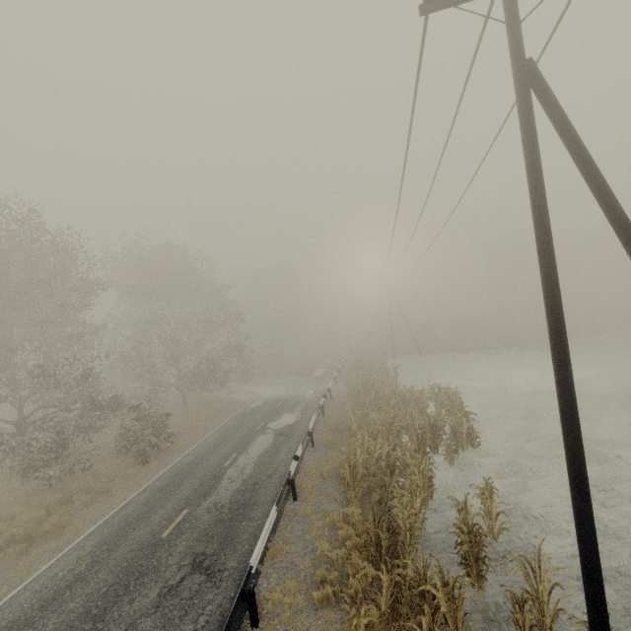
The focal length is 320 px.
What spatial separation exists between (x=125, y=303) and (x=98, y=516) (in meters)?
22.6

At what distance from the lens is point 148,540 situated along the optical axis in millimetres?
10672

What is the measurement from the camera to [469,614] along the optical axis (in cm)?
604

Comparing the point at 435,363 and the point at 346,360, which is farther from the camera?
the point at 346,360

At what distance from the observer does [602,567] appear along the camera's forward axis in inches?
310

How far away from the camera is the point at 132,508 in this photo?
1316 cm

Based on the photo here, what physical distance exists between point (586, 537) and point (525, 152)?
255 inches

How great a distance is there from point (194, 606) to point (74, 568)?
16.7 feet

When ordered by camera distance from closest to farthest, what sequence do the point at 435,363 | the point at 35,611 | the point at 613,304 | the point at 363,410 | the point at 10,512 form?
the point at 35,611 → the point at 10,512 → the point at 363,410 → the point at 435,363 → the point at 613,304

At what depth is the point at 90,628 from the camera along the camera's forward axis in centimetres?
758

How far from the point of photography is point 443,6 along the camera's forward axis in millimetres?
5461

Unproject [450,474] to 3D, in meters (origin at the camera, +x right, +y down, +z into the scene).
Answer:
(5.60, 6.62, 13.12)

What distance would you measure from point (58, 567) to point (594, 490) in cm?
1798

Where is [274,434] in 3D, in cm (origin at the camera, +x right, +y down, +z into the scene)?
(-252, 733, 1945)

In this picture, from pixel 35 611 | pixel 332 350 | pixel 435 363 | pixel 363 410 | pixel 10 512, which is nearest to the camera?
pixel 35 611

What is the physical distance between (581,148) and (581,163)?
23 centimetres

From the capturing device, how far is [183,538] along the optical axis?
34.4 ft

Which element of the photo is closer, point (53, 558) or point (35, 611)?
point (35, 611)

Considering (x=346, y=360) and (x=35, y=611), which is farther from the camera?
(x=346, y=360)

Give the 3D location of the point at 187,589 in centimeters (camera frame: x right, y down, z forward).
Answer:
(-340, 728, 839)
